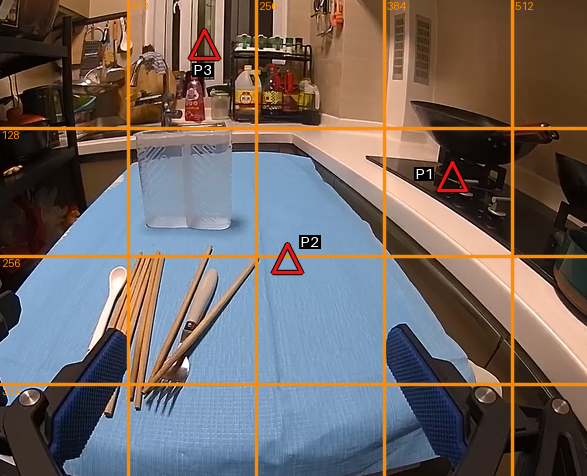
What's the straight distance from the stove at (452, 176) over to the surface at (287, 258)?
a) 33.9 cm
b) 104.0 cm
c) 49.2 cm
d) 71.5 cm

c

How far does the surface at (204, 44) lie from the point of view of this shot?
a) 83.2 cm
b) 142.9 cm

b

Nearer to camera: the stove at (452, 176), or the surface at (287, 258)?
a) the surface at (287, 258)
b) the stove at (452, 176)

a

